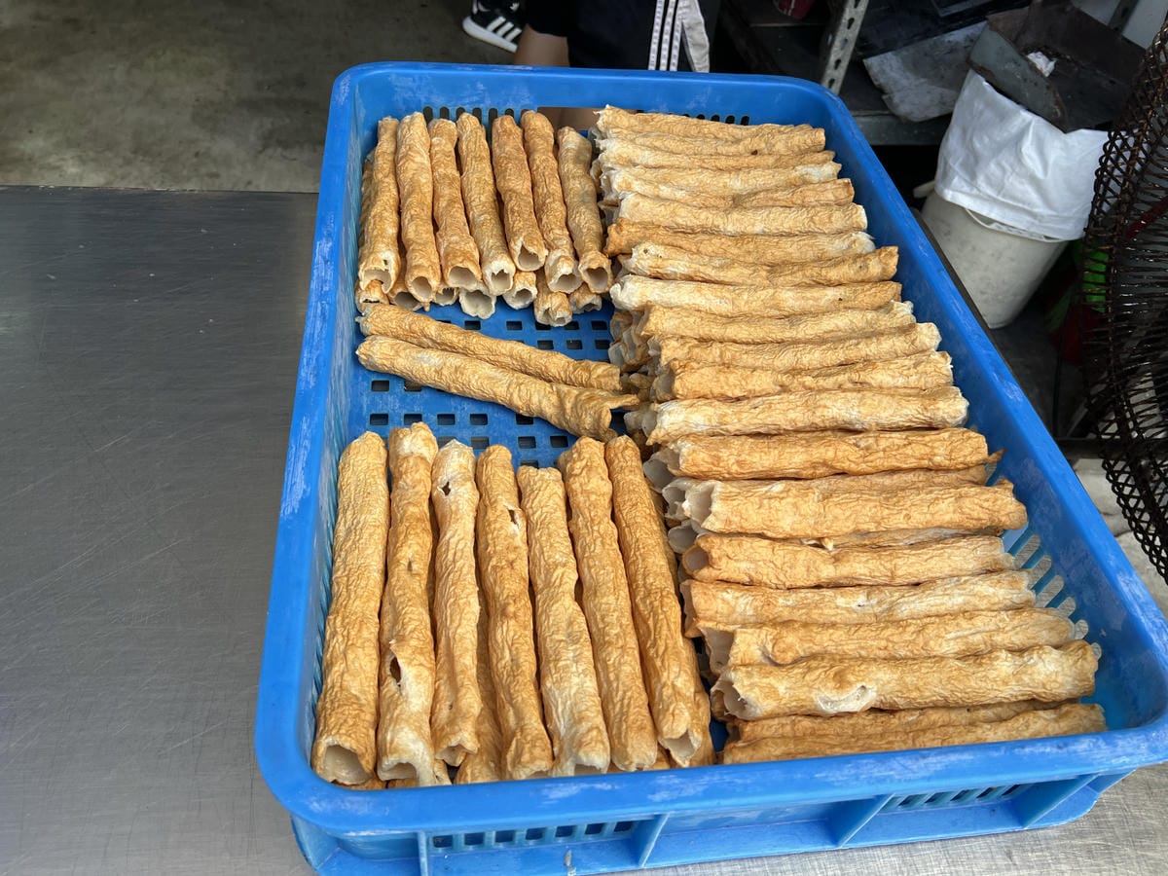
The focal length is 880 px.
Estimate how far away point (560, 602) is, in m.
0.49
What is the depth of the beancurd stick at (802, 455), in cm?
56.1
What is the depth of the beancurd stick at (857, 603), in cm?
49.3
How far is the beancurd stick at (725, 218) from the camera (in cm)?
72.0
